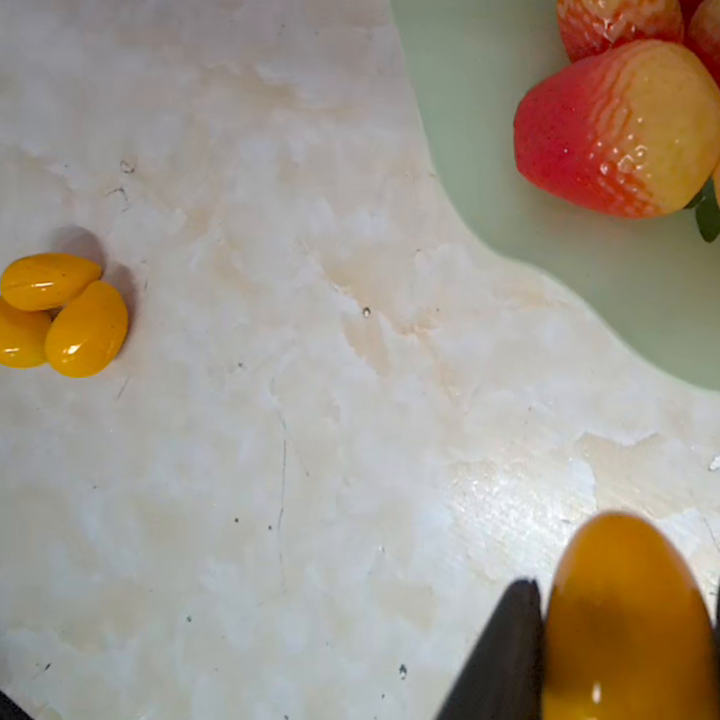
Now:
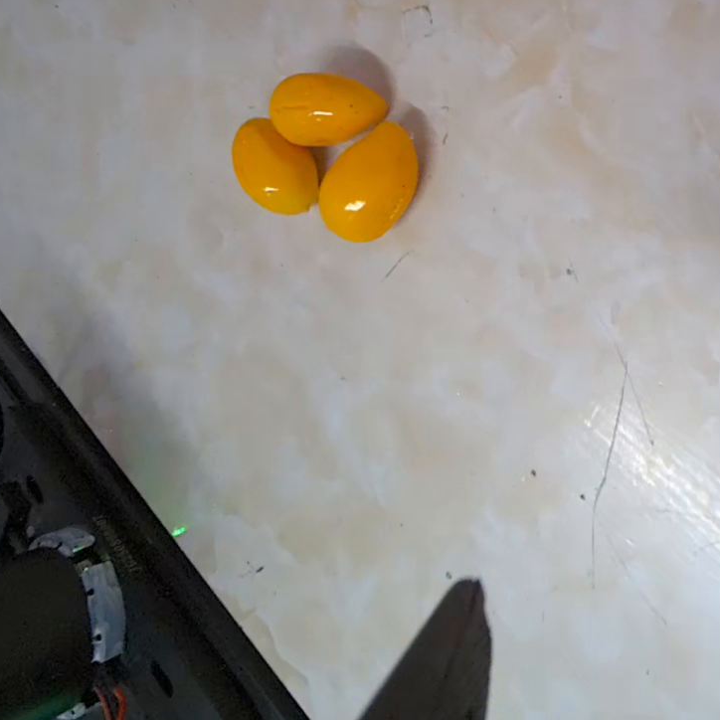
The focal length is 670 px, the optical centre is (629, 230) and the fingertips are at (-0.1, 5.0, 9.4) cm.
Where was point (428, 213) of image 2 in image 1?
[141, 342]
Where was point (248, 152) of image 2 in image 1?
out of view
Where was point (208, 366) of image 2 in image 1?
out of view
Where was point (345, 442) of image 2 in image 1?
[102, 537]
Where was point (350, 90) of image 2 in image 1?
[64, 262]
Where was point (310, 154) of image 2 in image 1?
[47, 316]
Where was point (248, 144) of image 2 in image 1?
out of view
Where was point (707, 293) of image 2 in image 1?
[325, 359]
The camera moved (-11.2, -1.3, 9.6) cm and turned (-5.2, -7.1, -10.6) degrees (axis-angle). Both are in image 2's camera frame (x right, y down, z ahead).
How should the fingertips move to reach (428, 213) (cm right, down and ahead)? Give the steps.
Match in image 1: (141, 342)
Lens distortion: small
Corrected for the turn = (141, 342) rotated by (5.2, 7.1, 10.6) degrees = (254, 198)
Parallax in x = 254 − 428 = -174 px
Pixels from centre = 254 − 629 = -375 px
Depth = (focal length × move right − pixels from centre × move ahead) ÷ parallax = (670 × (-11.2) − (-375) × 9.6) ÷ (-174) = (-7504 − (-3600)) ÷ (-174) = -3904 ÷ (-174) = 22.4 cm
Right of the camera = (x − centre x) × depth ÷ focal length = (428 − 629) × 22.4 ÷ 670 = -6.7 cm
Down from the camera = (y − centre y) × depth ÷ focal length = (213 − 230) × 22.4 ÷ 670 = -0.6 cm
From the fingertips = (right, down, depth) − fingertips = (-6.7, -0.6, 22.4) − (-0.1, 5.0, 9.4) = (-6.6, -5.6, 13.0) cm
Would the fingertips close on that exact spot? no
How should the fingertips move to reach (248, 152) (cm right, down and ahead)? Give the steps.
Match in image 1: out of view, so can't triangulate
Depth by eye ≈ 23.0 cm
Right of the camera ≈ -13.1 cm
Down from the camera ≈ -2.5 cm
From the fingertips = (right, down, depth) − fingertips = (-13.1, -2.5, 23.0) − (-0.1, 5.0, 9.4) = (-13.0, -7.5, 13.6) cm
Would the fingertips close on that exact spot? no
